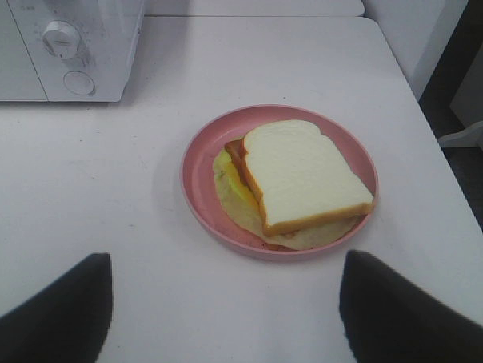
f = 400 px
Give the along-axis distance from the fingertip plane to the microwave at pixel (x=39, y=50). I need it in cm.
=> 38.2 cm ahead.
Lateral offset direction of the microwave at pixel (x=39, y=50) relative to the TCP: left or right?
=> Left.
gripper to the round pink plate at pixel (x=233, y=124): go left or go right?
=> Going by the photo, right.
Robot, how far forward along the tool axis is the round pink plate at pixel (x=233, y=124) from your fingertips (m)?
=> Around 0.379 m to go.
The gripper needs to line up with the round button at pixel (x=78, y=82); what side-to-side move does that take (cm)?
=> Just about 17.3 cm to the left.
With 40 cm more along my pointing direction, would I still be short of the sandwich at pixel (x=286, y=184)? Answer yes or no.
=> No.
